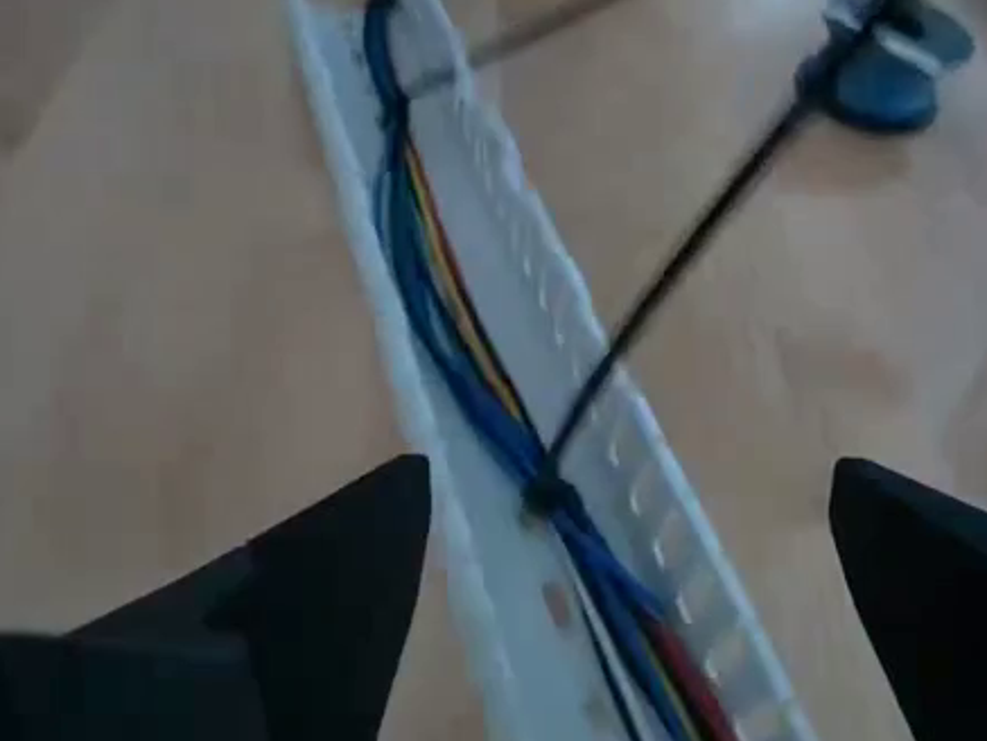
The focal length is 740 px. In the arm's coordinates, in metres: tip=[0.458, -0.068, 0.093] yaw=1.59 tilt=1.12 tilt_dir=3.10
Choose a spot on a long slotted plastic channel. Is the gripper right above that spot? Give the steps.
Long slotted plastic channel: at (534, 658)
Spot straight below the gripper: (554, 701)
Offset right in the picture ~ -0.006 m
Offset up in the picture ~ 0.010 m
Picture right, in the arm's axes = (cos(yaw), sin(yaw)) = (cos(1.59), sin(1.59)) = (-0.019, 1.000)
Picture up, in the arm's axes = (-sin(yaw), cos(yaw)) = (-1.000, -0.019)
Move = offset right * picture right + offset up * picture up = -0.006 * (-0.019, 1.000) + 0.010 * (-1.000, -0.019) = (-0.010, -0.006) m
Target = tip + move = (0.458, -0.068) + (-0.010, -0.006) = (0.448, -0.074) m
Length of the move = sqrt((-0.010)**2 + (-0.006)**2) = 0.012 m
Lined up (within 0.02 m)? 0.012 < 0.02, so yes
